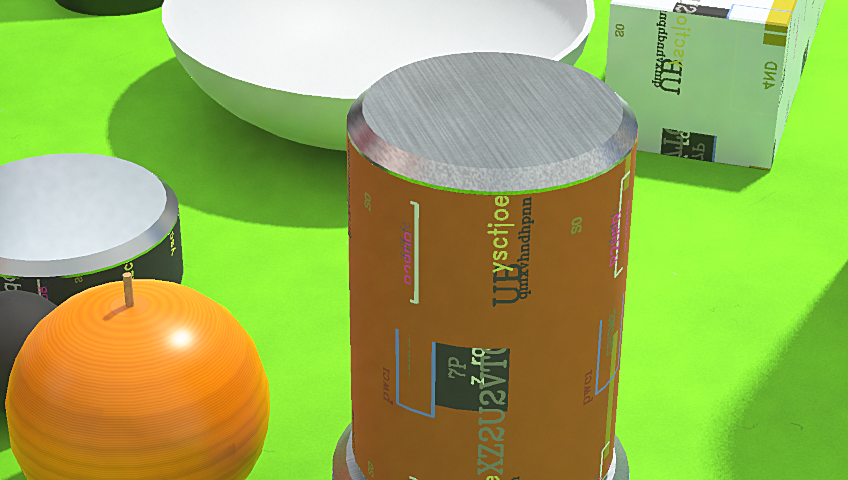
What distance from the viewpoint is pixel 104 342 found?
1.610 ft

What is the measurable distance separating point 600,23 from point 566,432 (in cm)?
42.2

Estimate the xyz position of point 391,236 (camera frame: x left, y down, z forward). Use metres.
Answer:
(0.008, -0.001, 0.435)

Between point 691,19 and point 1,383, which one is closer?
point 1,383

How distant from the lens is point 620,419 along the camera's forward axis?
1.890ft

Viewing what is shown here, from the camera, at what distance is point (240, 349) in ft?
1.665

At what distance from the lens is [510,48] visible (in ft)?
2.594

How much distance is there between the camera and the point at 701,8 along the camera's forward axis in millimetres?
702

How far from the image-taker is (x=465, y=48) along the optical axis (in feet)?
2.636

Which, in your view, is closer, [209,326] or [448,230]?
[448,230]

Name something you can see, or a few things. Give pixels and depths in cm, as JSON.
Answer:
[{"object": "can", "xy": [487, 269], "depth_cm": 42.8}]

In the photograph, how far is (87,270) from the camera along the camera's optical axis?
59.4cm

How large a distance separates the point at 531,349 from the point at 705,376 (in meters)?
0.171

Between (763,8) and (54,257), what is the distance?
11.73 inches

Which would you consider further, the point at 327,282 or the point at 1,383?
the point at 327,282

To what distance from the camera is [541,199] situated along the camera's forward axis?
1.378 ft

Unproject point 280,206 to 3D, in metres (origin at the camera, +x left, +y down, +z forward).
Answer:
(0.057, -0.013, 0.695)

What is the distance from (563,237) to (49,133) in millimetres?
376
